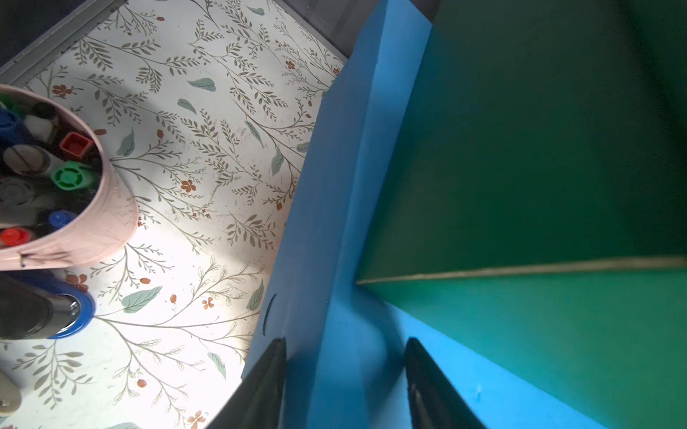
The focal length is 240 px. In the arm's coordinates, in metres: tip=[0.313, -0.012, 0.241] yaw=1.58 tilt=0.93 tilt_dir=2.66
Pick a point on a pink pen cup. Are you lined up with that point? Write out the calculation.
Pink pen cup: at (101, 230)
Where the gripper would land, going straight down: (343, 350)
Error right in the image ≈ -0.116 m
Error up in the image ≈ 0.064 m
Image right, in the arm's axes = (cos(yaw), sin(yaw)) = (cos(1.58), sin(1.58)) = (-0.009, 1.000)
Image up, in the arm's axes = (-sin(yaw), cos(yaw)) = (-1.000, -0.009)
Move = error right × image right + error up × image up = -0.116 × (-0.009, 1.000) + 0.064 × (-1.000, -0.009) = (-0.063, -0.117) m
New position = tip + move = (0.313, -0.012) + (-0.063, -0.117) = (0.250, -0.129) m
Length of the move = √((-0.063)² + (-0.117)²) = 0.133 m
Lined up (within 0.02 m)? 0.133 ≥ 0.02, so no
